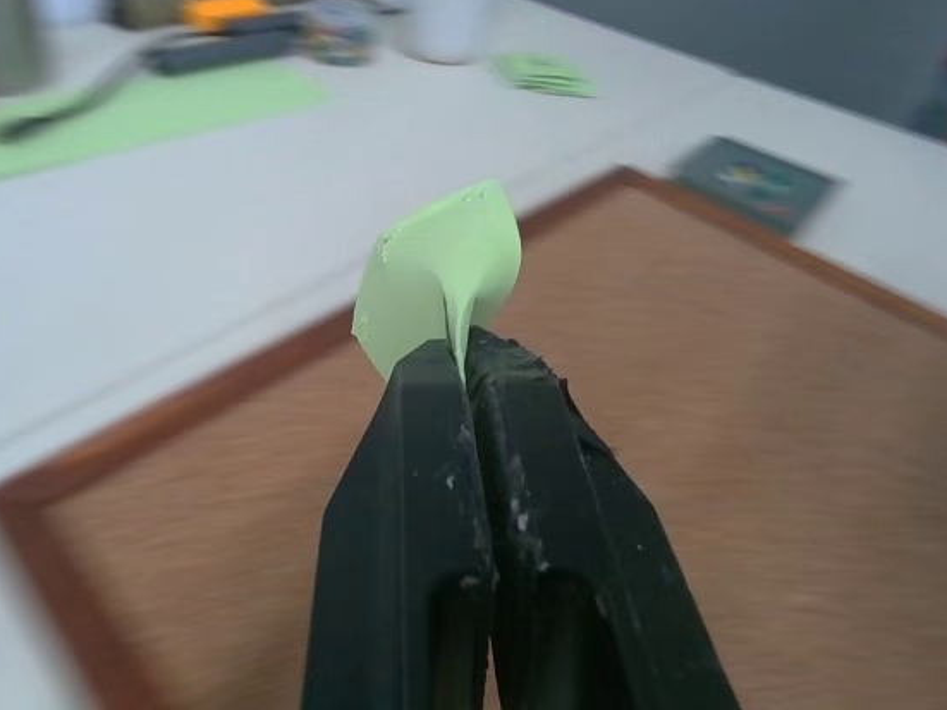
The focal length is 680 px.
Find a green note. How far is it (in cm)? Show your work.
Location: (439, 279)
Edge pixels: (375, 244), (495, 311)
Apparent size = √((495 − 375)² + (311 − 244)²) = 137 px
Physical size ≈ 2.3 cm
Distance = focal length × physical size / apparent size = 680 × 2.3 / 137 = 11.4 cm
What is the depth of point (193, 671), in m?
0.182
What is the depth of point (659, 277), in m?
0.354
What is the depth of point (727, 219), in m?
0.403
